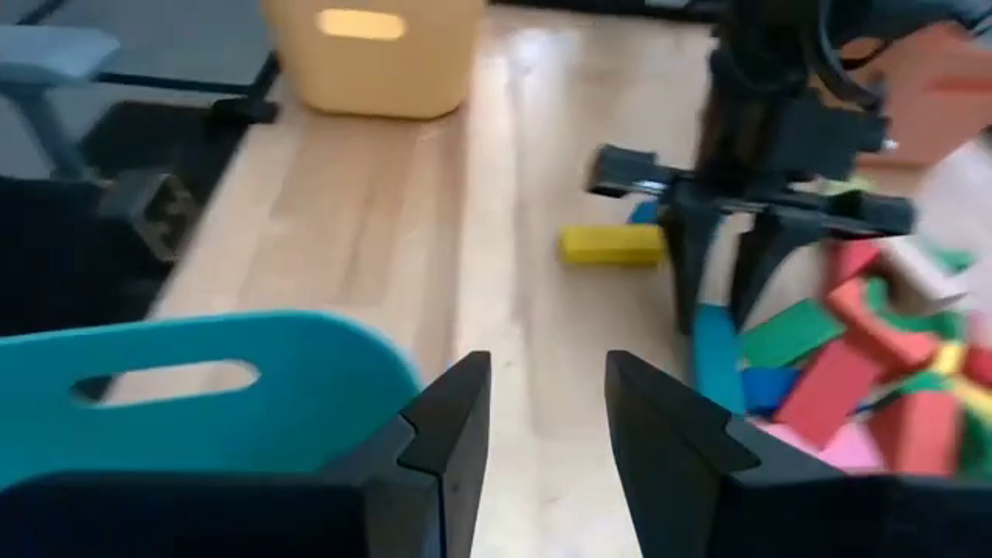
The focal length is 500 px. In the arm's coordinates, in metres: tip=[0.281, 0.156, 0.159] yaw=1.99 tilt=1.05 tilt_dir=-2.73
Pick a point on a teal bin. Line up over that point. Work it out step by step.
Teal bin: pixel (335, 385)
Going straight down, the gripper lands at: (514, 542)
Gap right in the image ≈ -0.071 m
Gap up in the image ≈ 0.034 m
Image right, in the arm's axes = (cos(yaw), sin(yaw)) = (cos(1.99), sin(1.99)) = (-0.407, 0.913)
Image up, in the arm's axes = (-sin(yaw), cos(yaw)) = (-0.913, -0.407)
Move = gap right · image right + gap up · image up = -0.071 · (-0.407, 0.913) + 0.034 · (-0.913, -0.407) = (-0.002, -0.079) m
New position = tip + move = (0.281, 0.156) + (-0.002, -0.079) = (0.279, 0.077) m
Length of the move = √((-0.002)² + (-0.079)²) = 0.079 m
Lined up already (within 0.02 m)? 0.079 ≥ 0.02, so no
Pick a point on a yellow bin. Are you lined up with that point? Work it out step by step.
Yellow bin: pixel (377, 55)
Going straight down, the gripper lands at: (514, 542)
Gap right in the image ≈ -0.106 m
Gap up in the image ≈ 0.331 m
Image right, in the arm's axes = (cos(yaw), sin(yaw)) = (cos(1.99), sin(1.99)) = (-0.407, 0.913)
Image up, in the arm's axes = (-sin(yaw), cos(yaw)) = (-0.913, -0.407)
Move = gap right · image right + gap up · image up = -0.106 · (-0.407, 0.913) + 0.331 · (-0.913, -0.407) = (-0.259, -0.231) m
New position = tip + move = (0.281, 0.156) + (-0.259, -0.231) = (0.022, -0.075) m
Length of the move = √((-0.259)² + (-0.231)²) = 0.347 m
Lined up (within 0.02 m)? 0.347 ≥ 0.02, so no
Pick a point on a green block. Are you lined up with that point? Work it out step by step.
Green block: pixel (803, 326)
Going straight down, the gripper lands at: (514, 542)
Gap right in the image ≈ 0.186 m
Gap up in the image ≈ 0.125 m
Image right, in the arm's axes = (cos(yaw), sin(yaw)) = (cos(1.99), sin(1.99)) = (-0.407, 0.913)
Image up, in the arm's axes = (-sin(yaw), cos(yaw)) = (-0.913, -0.407)
Move = gap right · image right + gap up · image up = 0.186 · (-0.407, 0.913) + 0.125 · (-0.913, -0.407) = (-0.190, 0.119) m
New position = tip + move = (0.281, 0.156) + (-0.190, 0.119) = (0.091, 0.275) m
Length of the move = √((-0.190)² + 0.119²) = 0.224 m
Lined up (within 0.02 m)? 0.224 ≥ 0.02, so no
